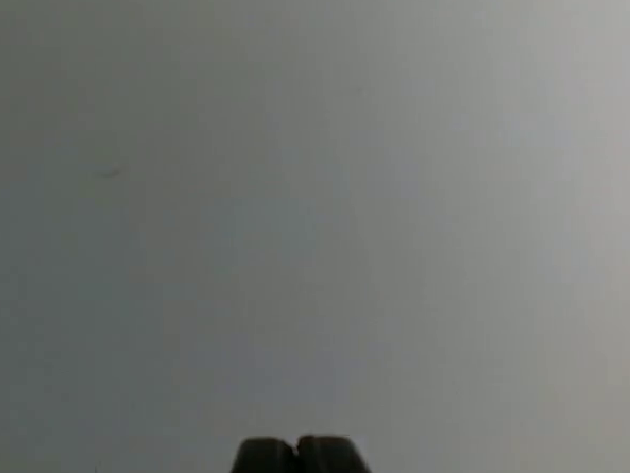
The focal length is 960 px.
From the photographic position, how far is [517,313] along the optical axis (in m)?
0.596

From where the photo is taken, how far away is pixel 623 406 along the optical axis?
619 mm

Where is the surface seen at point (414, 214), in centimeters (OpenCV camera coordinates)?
(5.9, -1.3, 57.5)

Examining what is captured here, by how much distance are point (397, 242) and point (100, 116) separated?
189mm

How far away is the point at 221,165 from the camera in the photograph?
55.5 cm

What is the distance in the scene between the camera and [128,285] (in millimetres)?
560

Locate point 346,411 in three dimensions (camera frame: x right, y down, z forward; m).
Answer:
(0.020, 0.108, 0.590)

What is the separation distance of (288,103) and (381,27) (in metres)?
0.069

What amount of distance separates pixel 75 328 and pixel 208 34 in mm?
188

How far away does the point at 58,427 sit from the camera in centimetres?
57.1

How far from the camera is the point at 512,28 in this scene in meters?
0.567

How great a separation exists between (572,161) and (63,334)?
1.048ft

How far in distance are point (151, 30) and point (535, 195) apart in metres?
0.246

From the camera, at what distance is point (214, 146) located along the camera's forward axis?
55.3 centimetres

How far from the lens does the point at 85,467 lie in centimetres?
57.7

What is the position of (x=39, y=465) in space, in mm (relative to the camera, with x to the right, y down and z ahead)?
(-166, 138, 574)

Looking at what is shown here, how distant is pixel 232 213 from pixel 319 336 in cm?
9.2

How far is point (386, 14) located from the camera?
555 millimetres
